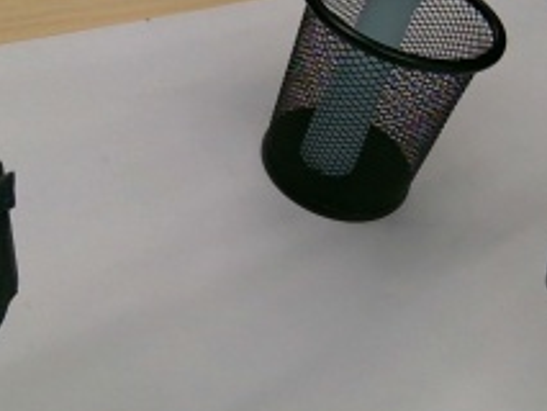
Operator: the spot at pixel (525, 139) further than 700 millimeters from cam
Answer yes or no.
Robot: no
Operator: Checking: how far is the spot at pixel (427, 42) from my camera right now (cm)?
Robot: 28.2 centimeters
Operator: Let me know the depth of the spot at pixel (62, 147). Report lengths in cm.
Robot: 27.3 centimeters
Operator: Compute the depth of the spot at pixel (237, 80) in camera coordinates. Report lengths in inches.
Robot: 13.5 inches
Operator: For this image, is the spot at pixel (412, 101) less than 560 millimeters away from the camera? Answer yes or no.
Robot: yes
